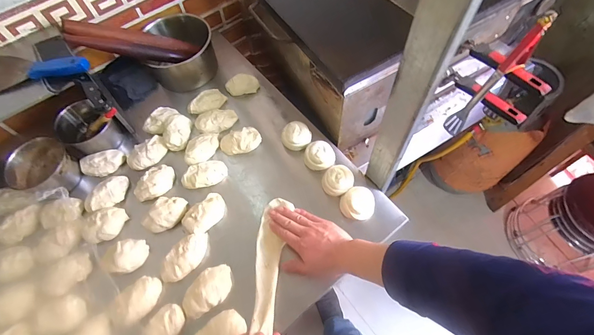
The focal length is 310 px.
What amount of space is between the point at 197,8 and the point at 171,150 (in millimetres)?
441

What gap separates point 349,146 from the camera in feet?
2.664

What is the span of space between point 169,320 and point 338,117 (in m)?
0.511

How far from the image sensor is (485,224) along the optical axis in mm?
1546

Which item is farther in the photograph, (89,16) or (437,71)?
(89,16)

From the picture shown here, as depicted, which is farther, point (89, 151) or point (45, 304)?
point (89, 151)

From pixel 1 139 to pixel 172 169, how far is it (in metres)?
0.480

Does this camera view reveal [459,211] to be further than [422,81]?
Yes

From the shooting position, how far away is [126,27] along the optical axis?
77.4 centimetres

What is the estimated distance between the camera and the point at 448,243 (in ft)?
5.247

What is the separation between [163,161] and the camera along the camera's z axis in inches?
29.68

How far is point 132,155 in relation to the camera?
73.5 cm

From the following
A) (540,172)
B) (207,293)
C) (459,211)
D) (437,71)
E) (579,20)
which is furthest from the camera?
(459,211)

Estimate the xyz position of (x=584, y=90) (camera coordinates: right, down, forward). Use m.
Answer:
(1.031, -0.276, 1.117)

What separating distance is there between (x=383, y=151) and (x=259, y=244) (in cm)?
30.7

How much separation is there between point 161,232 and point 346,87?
488 millimetres

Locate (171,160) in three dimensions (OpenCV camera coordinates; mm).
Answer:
(-307, -18, 764)

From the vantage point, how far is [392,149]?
1.790ft

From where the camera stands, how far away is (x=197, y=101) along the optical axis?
2.617ft

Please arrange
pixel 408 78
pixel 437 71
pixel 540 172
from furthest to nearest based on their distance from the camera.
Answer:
pixel 540 172 > pixel 408 78 > pixel 437 71

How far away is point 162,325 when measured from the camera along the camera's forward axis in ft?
1.824

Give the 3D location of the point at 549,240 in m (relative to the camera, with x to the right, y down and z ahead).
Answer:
(1.192, 0.343, 1.468)

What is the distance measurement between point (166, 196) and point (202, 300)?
26.8 centimetres
